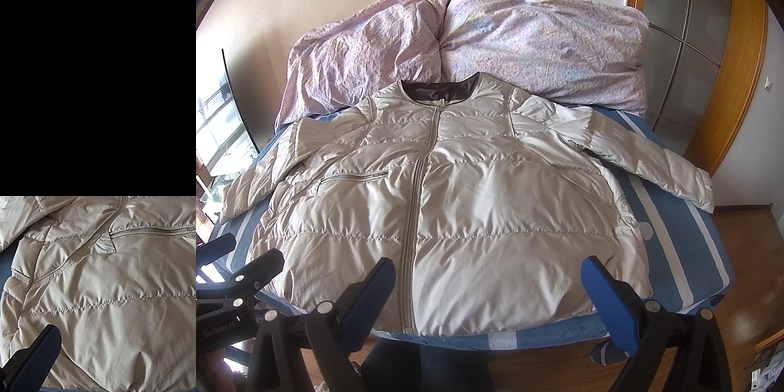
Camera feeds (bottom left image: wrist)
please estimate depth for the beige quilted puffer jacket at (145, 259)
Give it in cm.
21.8 centimeters

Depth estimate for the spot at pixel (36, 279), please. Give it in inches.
10.5 inches

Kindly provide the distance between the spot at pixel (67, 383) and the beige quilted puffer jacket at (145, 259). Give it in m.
0.145 meters

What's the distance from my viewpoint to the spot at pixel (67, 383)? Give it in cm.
18.5 centimeters

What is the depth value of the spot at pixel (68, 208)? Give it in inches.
12.4 inches

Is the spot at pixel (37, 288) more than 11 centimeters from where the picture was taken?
Yes

